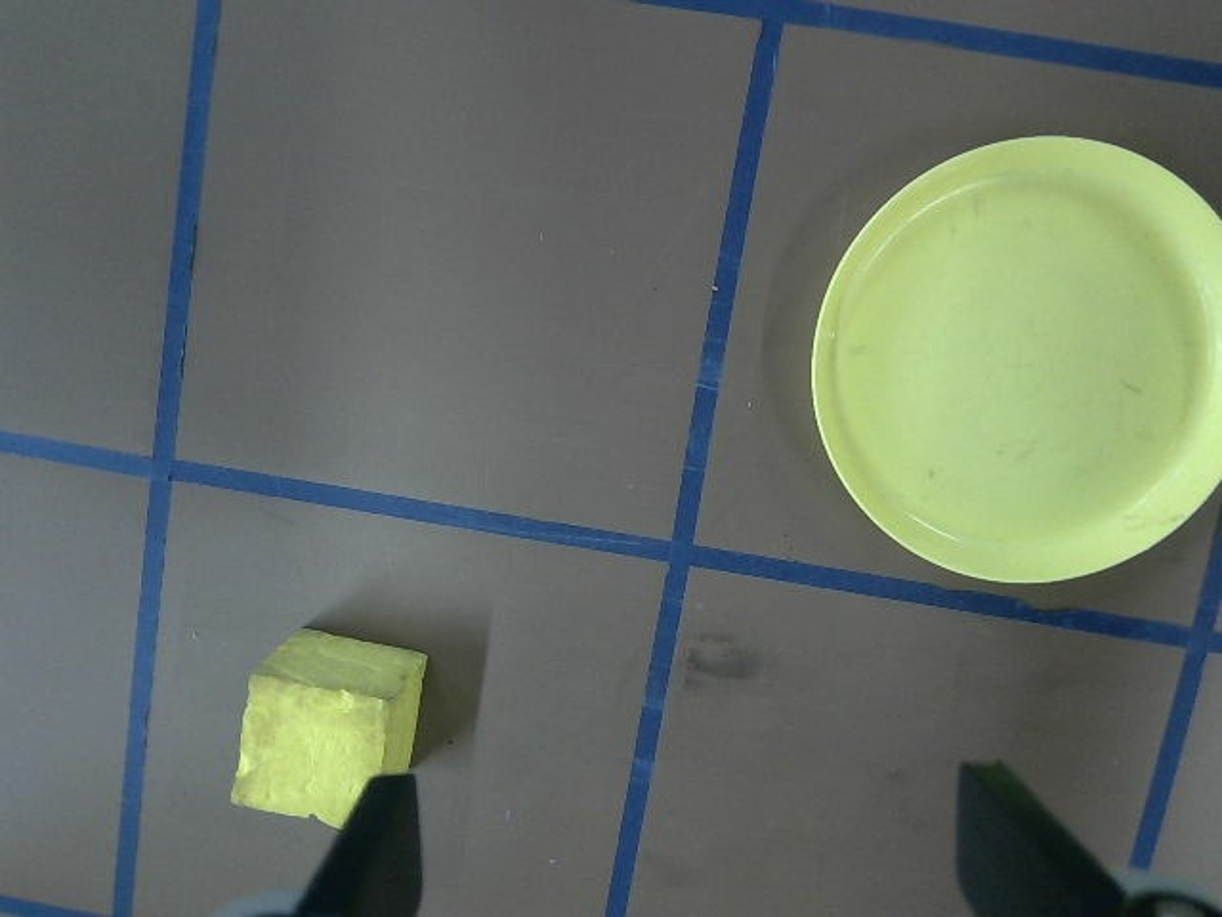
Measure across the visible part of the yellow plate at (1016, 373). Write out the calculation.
True size ≈ 18.6 cm
Edge pixels: (1016, 140), (1016, 581)
Size in the image = 581 - 140 = 441 px
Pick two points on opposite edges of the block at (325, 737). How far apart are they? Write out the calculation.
True size ≈ 7.6 cm
Edge pixels: (309, 815), (346, 639)
Size in the image = √((346 - 309)² + (815 - 639)²) = 180 px
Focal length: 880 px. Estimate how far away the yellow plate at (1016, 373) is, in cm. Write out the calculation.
Depth = focal length · true size / size in the image = 880 · 18.6 / 441 = 37.1 cm
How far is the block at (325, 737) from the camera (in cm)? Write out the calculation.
Depth = focal length · true size / size in the image = 880 · 7.6 / 180 = 37.2 cm
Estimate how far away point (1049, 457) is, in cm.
38.7
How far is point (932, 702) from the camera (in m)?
0.41
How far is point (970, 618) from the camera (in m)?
0.40
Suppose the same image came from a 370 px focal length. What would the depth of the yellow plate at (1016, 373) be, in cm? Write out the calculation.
Depth = focal length · true size / size in the image = 370 · 18.6 / 441 = 15.6 cm
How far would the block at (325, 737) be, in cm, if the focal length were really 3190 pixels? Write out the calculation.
Depth = focal length · true size / size in the image = 3190 · 7.6 / 180 = 134.7 cm
